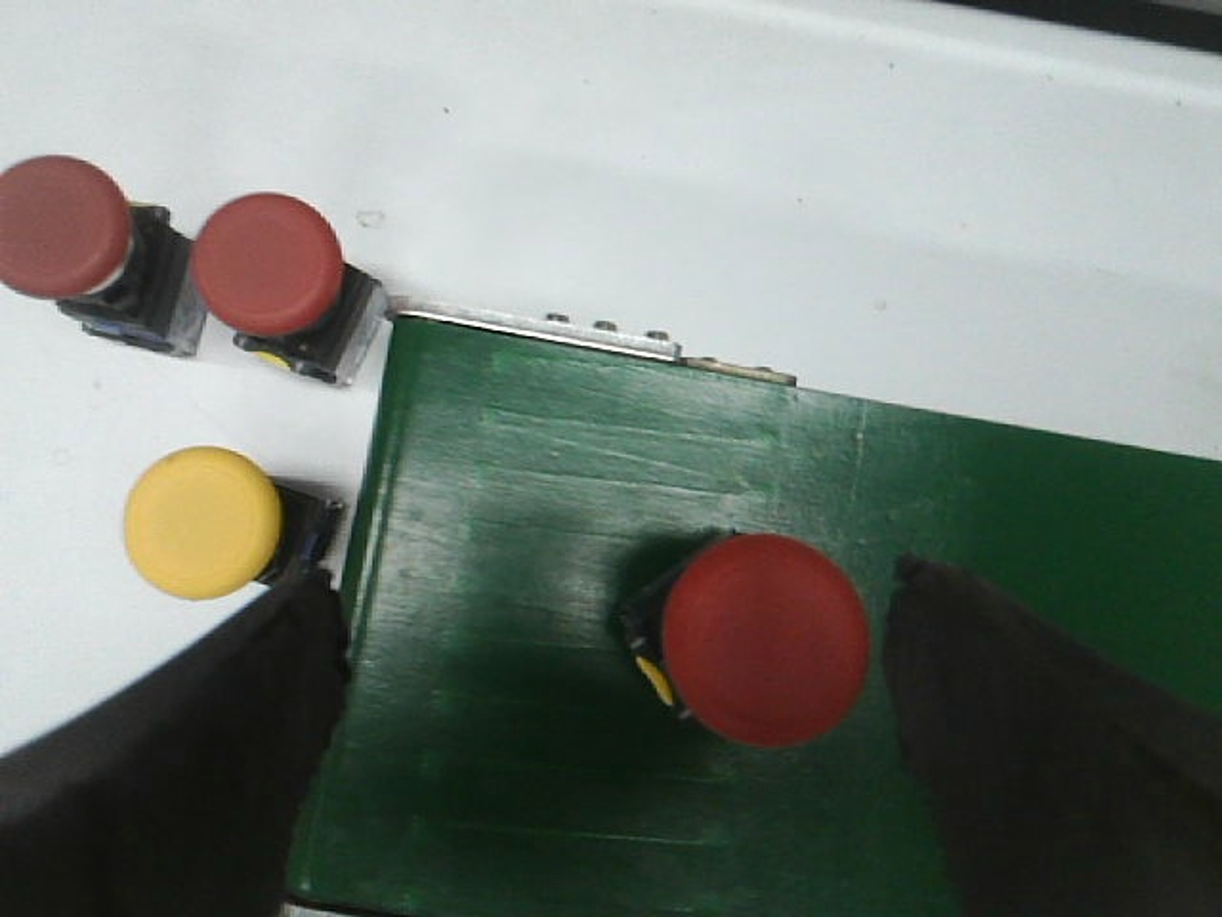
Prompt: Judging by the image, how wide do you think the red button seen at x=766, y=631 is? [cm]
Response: ~3.8 centimeters

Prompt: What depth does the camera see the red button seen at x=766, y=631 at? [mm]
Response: ~173 millimeters

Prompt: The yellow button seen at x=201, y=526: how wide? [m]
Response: ~0.038 meters

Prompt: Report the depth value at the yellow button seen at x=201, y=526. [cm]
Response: ~23.6 centimeters

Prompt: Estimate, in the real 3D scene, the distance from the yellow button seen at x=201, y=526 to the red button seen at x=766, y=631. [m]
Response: ~0.146 meters

